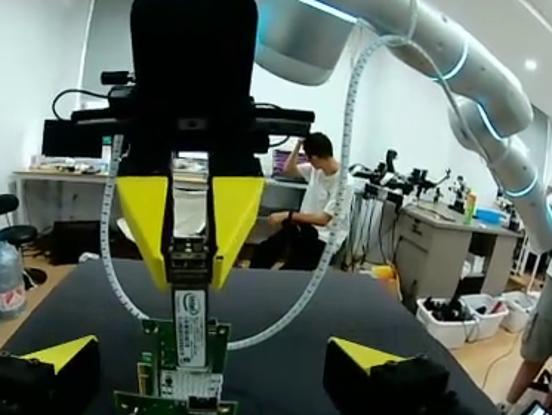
Q1. Compare the depth of pixel (x=6, y=224) and pixel (x=450, y=166); which is closer to the camera?
A1. Pixel (x=6, y=224) is nearer the lens.

Q2. Tell me which of pixel (x=163, y=209) and pixel (x=440, y=291) sits nearer to the lens.
A2. That's pixel (x=163, y=209).

Q3. Roughly how far is pixel (x=6, y=224) from pixel (x=440, y=291) in the actual scene, in meters? A rough figure will do.
A3. Roughly 3.2 metres.

